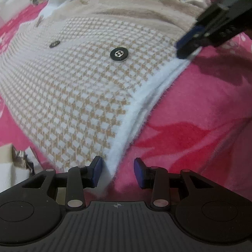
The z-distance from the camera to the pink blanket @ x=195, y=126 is 13.6 centimetres.
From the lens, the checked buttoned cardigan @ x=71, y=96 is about 15.8 centimetres away.
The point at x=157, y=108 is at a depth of 15.1 centimetres.
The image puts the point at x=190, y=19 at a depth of 18.6 centimetres.
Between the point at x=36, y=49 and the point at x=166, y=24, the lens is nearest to the point at x=166, y=24.
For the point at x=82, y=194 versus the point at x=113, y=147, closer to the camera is the point at x=82, y=194.
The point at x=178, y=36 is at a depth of 17.7 centimetres.
